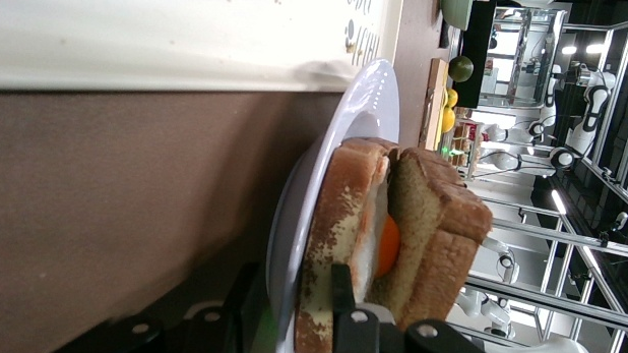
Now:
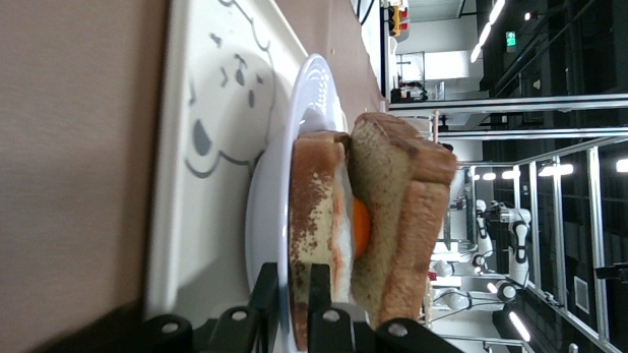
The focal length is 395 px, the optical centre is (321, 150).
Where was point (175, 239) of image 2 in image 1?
out of view
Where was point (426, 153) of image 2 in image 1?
moved
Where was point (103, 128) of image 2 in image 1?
out of view
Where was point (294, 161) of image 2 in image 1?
moved
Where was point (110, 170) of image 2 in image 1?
out of view
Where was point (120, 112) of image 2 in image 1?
out of view
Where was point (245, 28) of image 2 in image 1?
out of view
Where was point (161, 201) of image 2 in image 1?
out of view
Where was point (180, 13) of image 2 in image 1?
out of view
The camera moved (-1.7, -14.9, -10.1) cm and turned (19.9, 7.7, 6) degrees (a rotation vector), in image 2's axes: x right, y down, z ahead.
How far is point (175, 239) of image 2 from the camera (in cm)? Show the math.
Same point in image 1: out of view, so can't triangulate
Depth by eye ≈ 13.7 cm
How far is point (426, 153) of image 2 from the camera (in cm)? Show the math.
Same point in image 1: it moved, so can't triangulate
Depth by eye ≈ 17.5 cm
